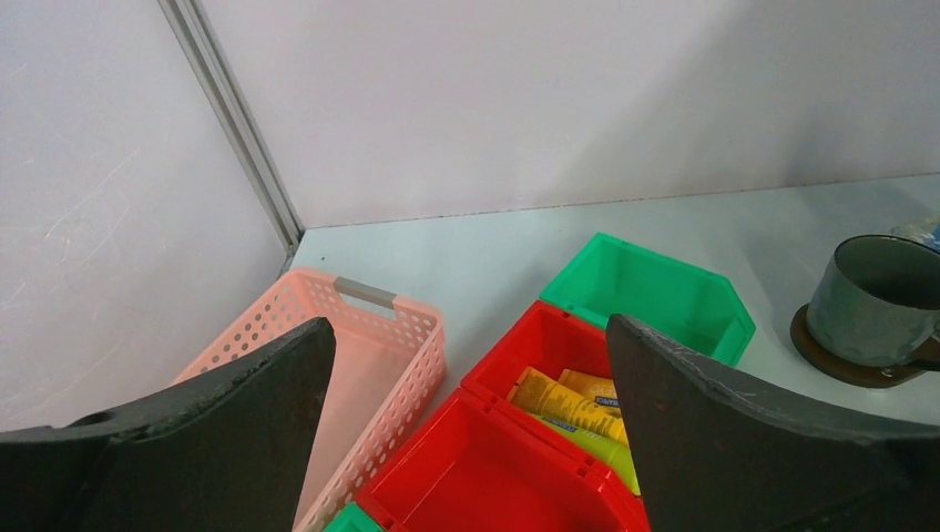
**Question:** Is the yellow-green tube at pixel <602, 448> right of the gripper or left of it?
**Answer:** Right

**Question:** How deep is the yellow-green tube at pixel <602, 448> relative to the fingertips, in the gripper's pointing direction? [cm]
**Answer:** Approx. 4.9 cm

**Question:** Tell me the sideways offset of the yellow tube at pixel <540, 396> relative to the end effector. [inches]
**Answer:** 2.6 in to the right

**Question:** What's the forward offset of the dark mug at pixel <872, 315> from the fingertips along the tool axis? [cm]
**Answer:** Approx. 13.7 cm

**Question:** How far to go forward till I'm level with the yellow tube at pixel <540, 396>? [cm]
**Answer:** Approx. 11.6 cm

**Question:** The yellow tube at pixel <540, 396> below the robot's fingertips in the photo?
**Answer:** Yes

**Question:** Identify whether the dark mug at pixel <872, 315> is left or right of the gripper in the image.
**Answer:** Right

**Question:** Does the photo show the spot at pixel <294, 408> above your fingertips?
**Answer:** No

